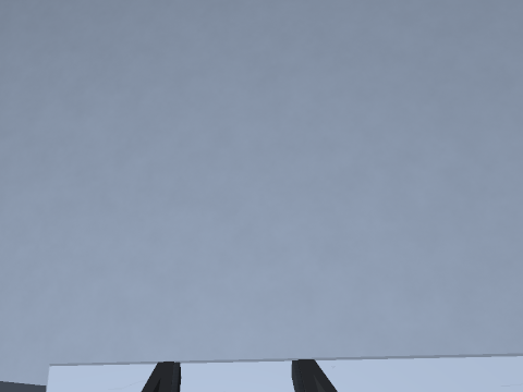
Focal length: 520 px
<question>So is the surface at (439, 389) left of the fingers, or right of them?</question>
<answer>Right.</answer>
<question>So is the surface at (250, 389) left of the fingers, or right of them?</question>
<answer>Right.</answer>
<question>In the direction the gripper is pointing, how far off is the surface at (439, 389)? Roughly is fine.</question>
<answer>Roughly 0.18 meters.</answer>
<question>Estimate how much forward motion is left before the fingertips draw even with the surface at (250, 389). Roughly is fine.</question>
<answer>Roughly 0.20 meters.</answer>
